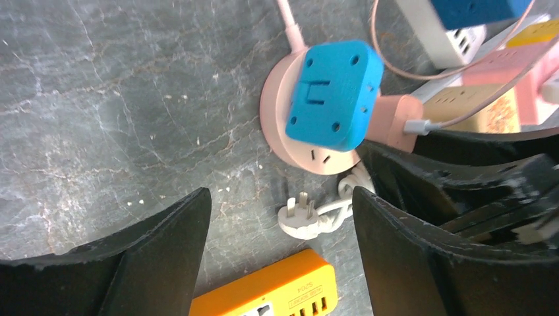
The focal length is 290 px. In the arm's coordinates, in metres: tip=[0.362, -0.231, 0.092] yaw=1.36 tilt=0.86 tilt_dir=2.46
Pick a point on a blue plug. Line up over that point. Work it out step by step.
Blue plug: at (336, 88)
Going straight down, the gripper lands at: (232, 170)
Offset right in the image ~ 0.042 m
Offset up in the image ~ 0.057 m
Image right, in the arm's axes = (cos(yaw), sin(yaw)) = (cos(1.36), sin(1.36)) = (0.209, 0.978)
Image up, in the arm's axes = (-sin(yaw), cos(yaw)) = (-0.978, 0.209)
Move = offset right * image right + offset up * image up = 0.042 * (0.209, 0.978) + 0.057 * (-0.978, 0.209) = (-0.047, 0.053) m
Goal = tip + move = (0.362, -0.231) + (-0.047, 0.053) = (0.315, -0.178) m
Distance to move = sqrt((-0.047)**2 + 0.053**2) = 0.071 m
Lined up already (within 0.02 m)? 0.071 >= 0.02, so no
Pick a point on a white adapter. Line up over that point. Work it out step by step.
White adapter: at (451, 46)
Going straight down, the gripper lands at: (232, 170)
Offset right in the image ~ 0.213 m
Offset up in the image ~ 0.108 m
Image right, in the arm's axes = (cos(yaw), sin(yaw)) = (cos(1.36), sin(1.36)) = (0.209, 0.978)
Image up, in the arm's axes = (-sin(yaw), cos(yaw)) = (-0.978, 0.209)
Move = offset right * image right + offset up * image up = 0.213 * (0.209, 0.978) + 0.108 * (-0.978, 0.209) = (-0.061, 0.231) m
Goal = tip + move = (0.362, -0.231) + (-0.061, 0.231) = (0.301, 0.000) m
Distance to move = sqrt((-0.061)**2 + 0.231**2) = 0.239 m
Lined up already (within 0.02 m)? 0.239 >= 0.02, so no
